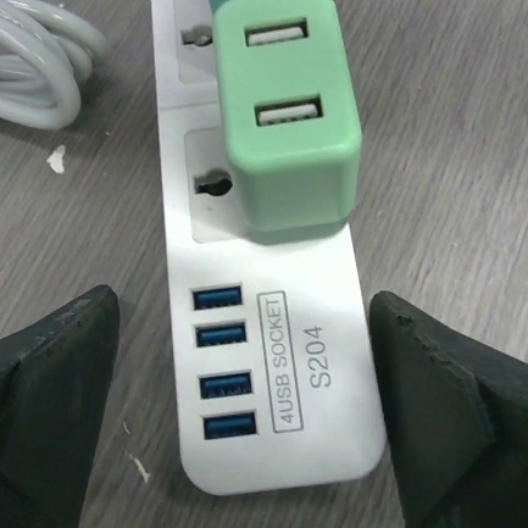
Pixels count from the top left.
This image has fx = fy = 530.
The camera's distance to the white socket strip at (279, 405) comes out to 12 centimeters.
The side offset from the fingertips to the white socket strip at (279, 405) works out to 1 centimeter right.
